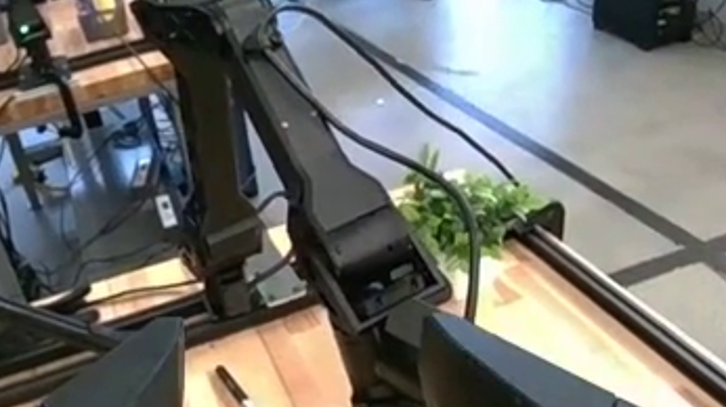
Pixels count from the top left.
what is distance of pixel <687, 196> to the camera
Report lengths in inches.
99.9 in
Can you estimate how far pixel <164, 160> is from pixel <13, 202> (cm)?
71.1 cm
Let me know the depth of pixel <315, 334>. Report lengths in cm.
77.5 cm
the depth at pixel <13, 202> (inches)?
108.8 in
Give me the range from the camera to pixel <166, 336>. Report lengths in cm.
9.3 cm
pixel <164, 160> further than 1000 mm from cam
yes
